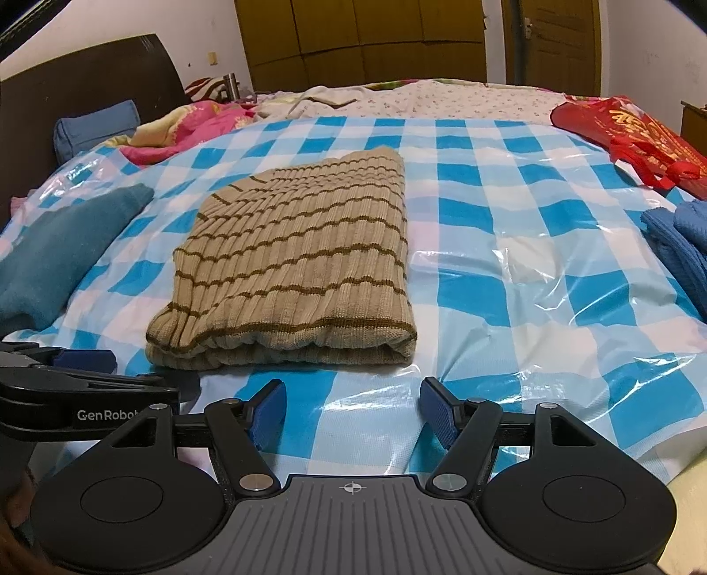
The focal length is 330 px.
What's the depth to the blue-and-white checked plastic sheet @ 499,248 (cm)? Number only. 26.2
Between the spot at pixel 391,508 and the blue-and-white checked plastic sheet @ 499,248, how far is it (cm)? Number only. 25.7
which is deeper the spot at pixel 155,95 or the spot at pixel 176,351 spot at pixel 155,95
